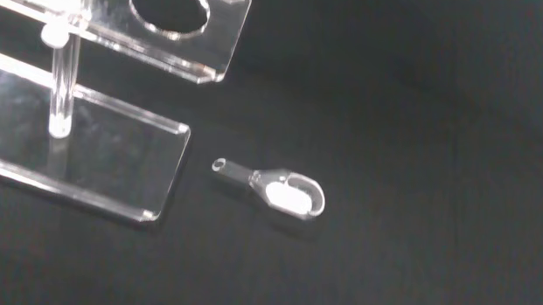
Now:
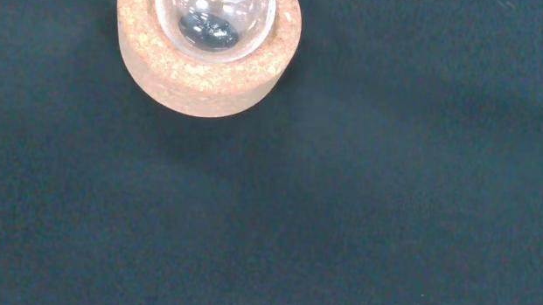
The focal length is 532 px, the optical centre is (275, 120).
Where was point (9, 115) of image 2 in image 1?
out of view
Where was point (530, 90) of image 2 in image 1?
out of view
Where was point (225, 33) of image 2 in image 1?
out of view
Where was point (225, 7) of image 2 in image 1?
out of view
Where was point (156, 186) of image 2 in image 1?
out of view
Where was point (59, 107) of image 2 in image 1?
out of view
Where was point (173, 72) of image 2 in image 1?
out of view
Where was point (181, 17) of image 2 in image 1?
out of view
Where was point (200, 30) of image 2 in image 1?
out of view
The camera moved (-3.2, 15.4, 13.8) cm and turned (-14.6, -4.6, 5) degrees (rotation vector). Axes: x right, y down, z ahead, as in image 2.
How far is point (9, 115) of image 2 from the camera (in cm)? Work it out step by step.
Match in image 1: out of view, so can't triangulate
Depth: about 22.0 cm
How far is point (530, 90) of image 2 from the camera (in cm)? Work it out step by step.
Match in image 1: out of view, so can't triangulate
Depth: about 29.5 cm
